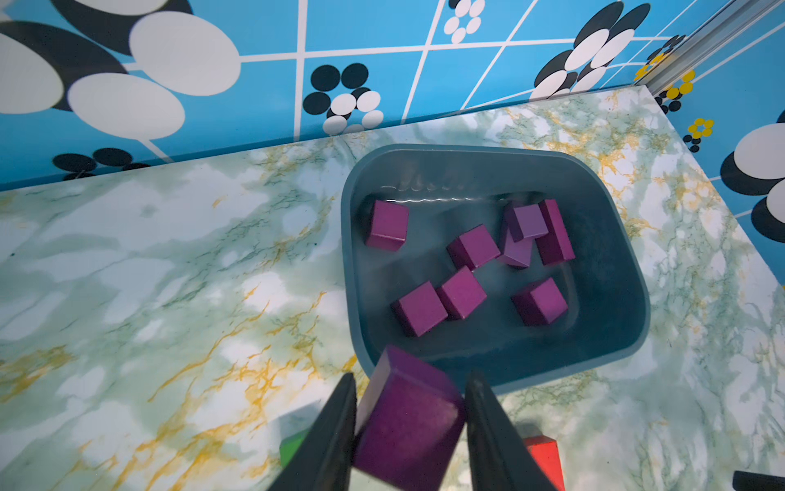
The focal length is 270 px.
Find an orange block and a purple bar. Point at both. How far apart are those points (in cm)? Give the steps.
Orange block: pixel (541, 445), depth ≈ 21.3 cm
Purple bar: pixel (391, 213), depth ≈ 22.4 cm
Difference in the image plane ≈ 20.6 cm
Depth difference = 22.4 - 21.3 = 1.1 cm
Total distance = sqrt(difference in the image plane^2 + depth difference^2) = sqrt(20.6^2 + 1.1^2) = 20.6 cm
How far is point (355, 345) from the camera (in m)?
0.150
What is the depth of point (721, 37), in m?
0.427
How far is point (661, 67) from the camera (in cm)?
48.8
